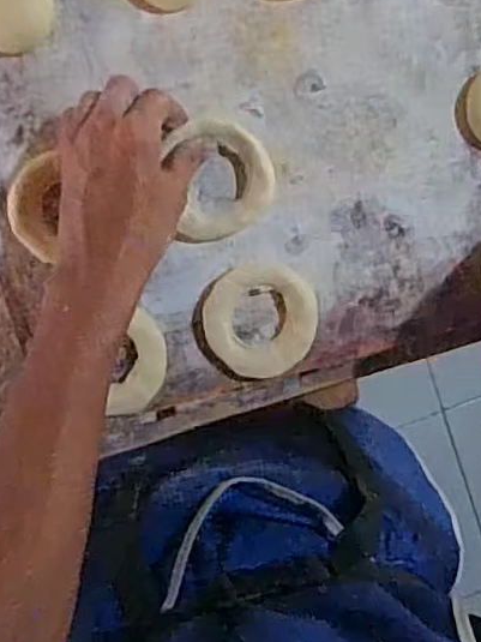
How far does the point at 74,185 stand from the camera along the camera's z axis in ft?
1.441

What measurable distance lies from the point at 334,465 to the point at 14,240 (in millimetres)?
276

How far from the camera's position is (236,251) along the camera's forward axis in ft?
1.677

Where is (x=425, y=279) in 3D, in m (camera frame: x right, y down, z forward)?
(0.131, -0.029, 0.517)

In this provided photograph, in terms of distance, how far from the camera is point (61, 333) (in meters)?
0.419

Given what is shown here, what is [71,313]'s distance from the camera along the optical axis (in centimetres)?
42.1

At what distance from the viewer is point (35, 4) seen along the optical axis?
49.6 cm

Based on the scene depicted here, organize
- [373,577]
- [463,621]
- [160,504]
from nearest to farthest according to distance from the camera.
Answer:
[463,621], [373,577], [160,504]

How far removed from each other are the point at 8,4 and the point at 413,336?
34.7cm

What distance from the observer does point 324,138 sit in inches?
20.32

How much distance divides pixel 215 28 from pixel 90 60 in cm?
8.6

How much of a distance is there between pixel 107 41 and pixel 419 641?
416mm

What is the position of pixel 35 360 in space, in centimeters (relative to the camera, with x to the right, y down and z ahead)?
(-11.3, 2.2, 41.5)

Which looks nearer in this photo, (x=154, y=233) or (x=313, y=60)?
(x=154, y=233)

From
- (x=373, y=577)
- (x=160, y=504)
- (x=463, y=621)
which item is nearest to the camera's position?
(x=463, y=621)

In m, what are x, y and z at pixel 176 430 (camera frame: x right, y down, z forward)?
(-0.045, 0.078, 0.525)

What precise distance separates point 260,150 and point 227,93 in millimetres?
48

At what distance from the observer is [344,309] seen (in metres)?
0.517

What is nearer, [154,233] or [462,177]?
[154,233]

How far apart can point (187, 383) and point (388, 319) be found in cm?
14.7

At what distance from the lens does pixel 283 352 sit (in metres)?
0.498

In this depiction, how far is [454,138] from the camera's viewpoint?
1.692 feet
